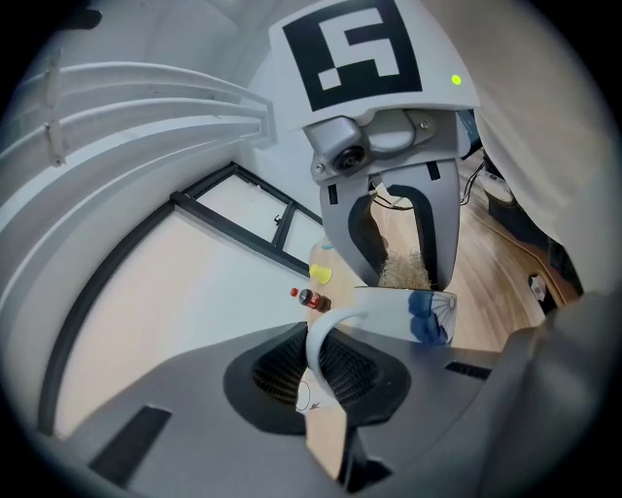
how far behind point (364, 157), depth-wise, is point (227, 175), in millimetres? No need to be exact.
Answer:
1225 millimetres.
What is the true 3D distance from point (364, 157) to point (205, 158), in millimetres? No need to be exact.
Answer:
1410 millimetres.
how far is point (411, 149) from point (227, 175) in real life
(Unit: millimetres) No need to be exact.
Answer:
1685 millimetres.
